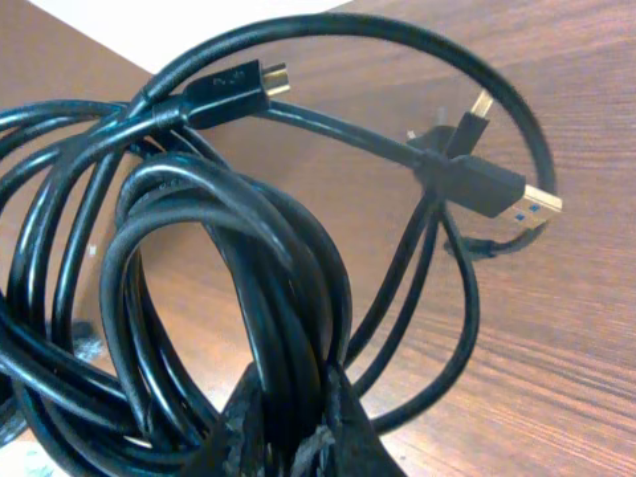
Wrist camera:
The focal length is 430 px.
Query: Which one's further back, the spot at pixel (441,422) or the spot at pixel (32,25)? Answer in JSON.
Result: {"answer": "spot at pixel (32,25)"}
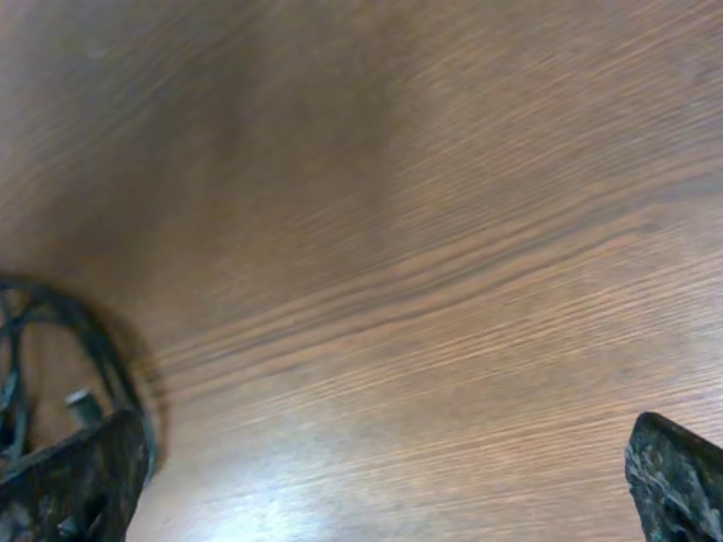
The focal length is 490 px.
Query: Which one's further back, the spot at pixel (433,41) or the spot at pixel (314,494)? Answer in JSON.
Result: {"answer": "spot at pixel (314,494)"}
